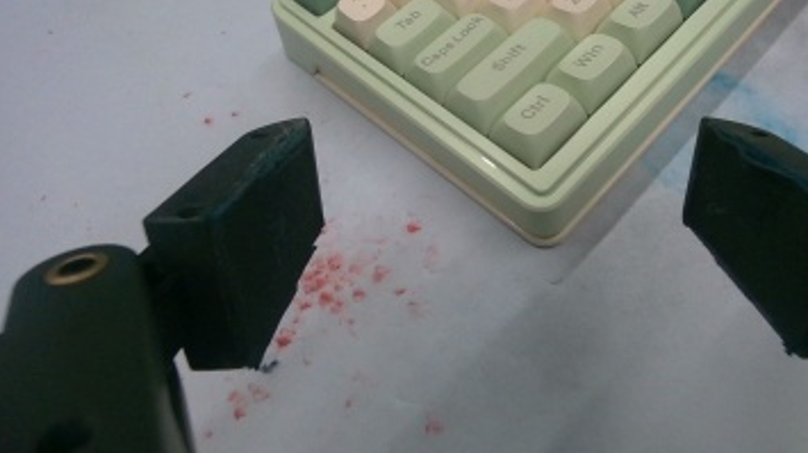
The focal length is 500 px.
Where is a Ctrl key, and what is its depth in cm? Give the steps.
Position in the image: (542, 119)
Opposite edges: (511, 152), (567, 95)
Span in pixels = √((567 − 511)² + (152 − 95)²) = 80 px
Actual span ≈ 2.2 cm
Depth = focal length × actual span ÷ span in pixels = 500 × 2.2 ÷ 80 = 13.8 cm
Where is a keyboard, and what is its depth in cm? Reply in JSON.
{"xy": [520, 30], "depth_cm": 15.2}
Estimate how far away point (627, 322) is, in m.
0.129
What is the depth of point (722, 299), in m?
0.127
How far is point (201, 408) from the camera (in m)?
0.139
